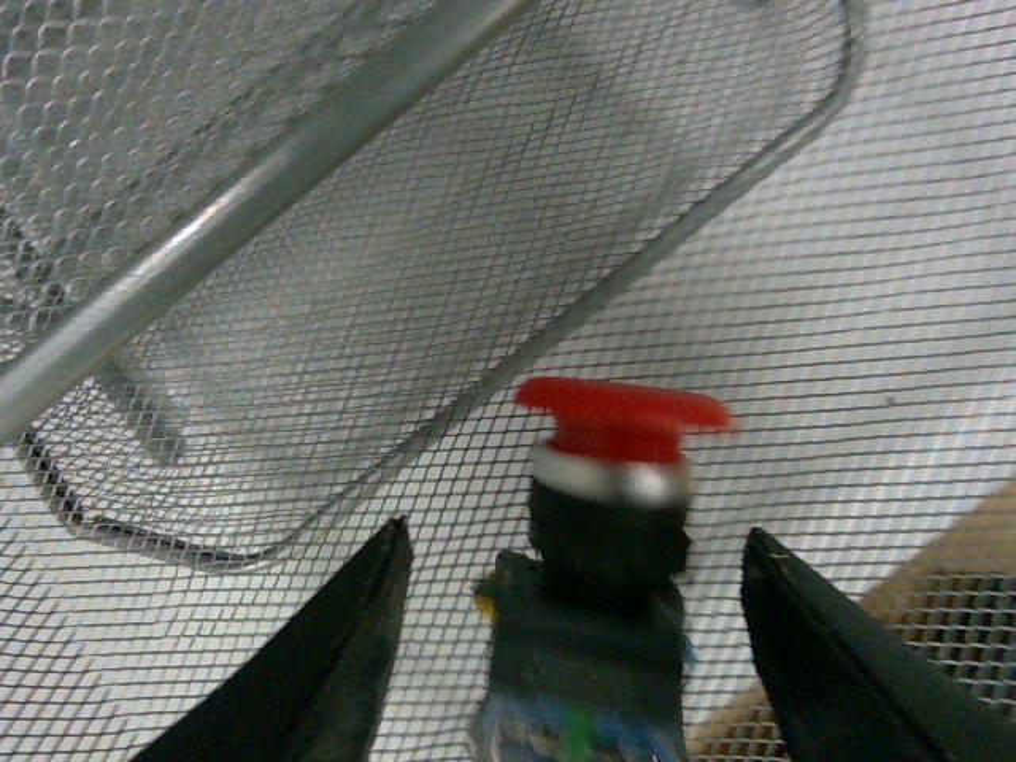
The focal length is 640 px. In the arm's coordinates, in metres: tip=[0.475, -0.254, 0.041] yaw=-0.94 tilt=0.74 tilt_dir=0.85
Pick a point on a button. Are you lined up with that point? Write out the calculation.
Button: pixel (607, 526)
Spot straight below the gripper: (564, 523)
Error right in the image ~ 0.007 m
Error up in the image ~ 0.000 m
Image right, in the arm's axes = (cos(yaw), sin(yaw)) = (cos(-0.94), sin(-0.94)) = (0.590, -0.808)
Image up, in the arm's axes = (-sin(yaw), cos(yaw)) = (0.808, 0.590)
Move = error right * image right + error up * image up = 0.007 * (0.590, -0.808) + 0.000 * (0.808, 0.590) = (0.004, -0.006) m
Goal = tip + move = (0.475, -0.254) + (0.004, -0.006) = (0.479, -0.260) m
Distance to move = sqrt(0.004**2 + (-0.006)**2) = 0.007 m
Lined up (within 0.02 m)? 0.007 < 0.02, so yes
